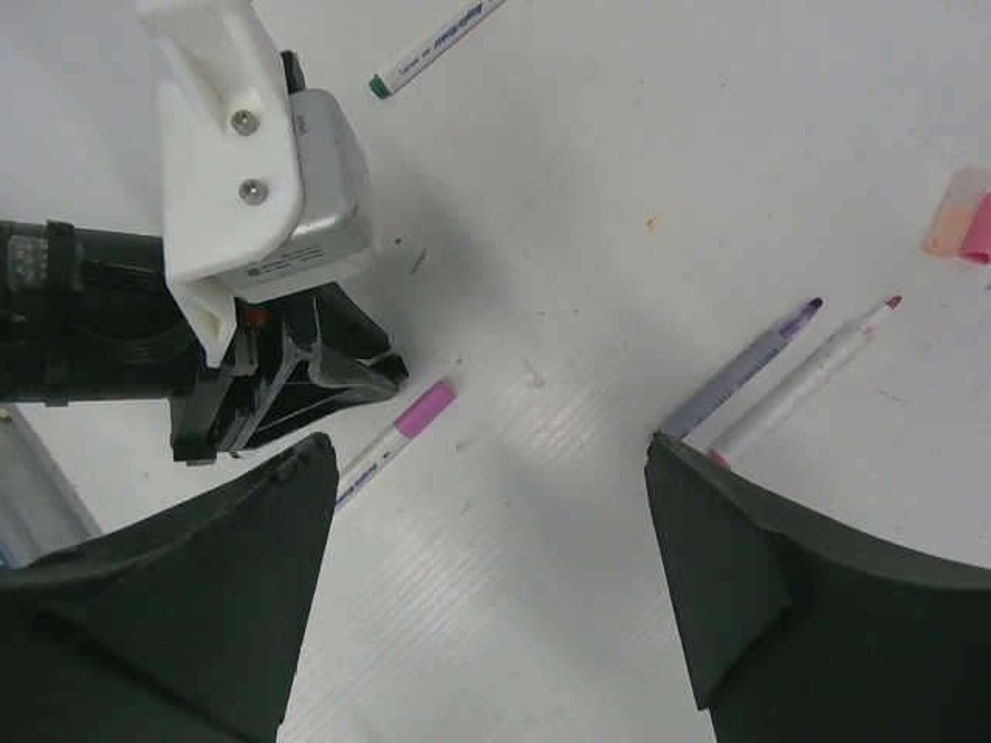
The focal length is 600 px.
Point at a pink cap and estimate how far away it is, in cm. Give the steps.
Pixel: (435, 401)
Opposite edges: (402, 432), (449, 387)
Apparent span = sqrt((449 - 402)**2 + (432 - 387)**2) = 65 px
True span ~ 3.2 cm
Distance = focal length * true span / apparent span = 600 * 3.2 / 65 = 29.5 cm
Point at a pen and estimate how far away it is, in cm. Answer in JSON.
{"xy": [740, 370], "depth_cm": 27.8}
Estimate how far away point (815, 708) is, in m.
0.074
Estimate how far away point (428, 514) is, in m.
0.299
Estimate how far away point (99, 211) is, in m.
0.357
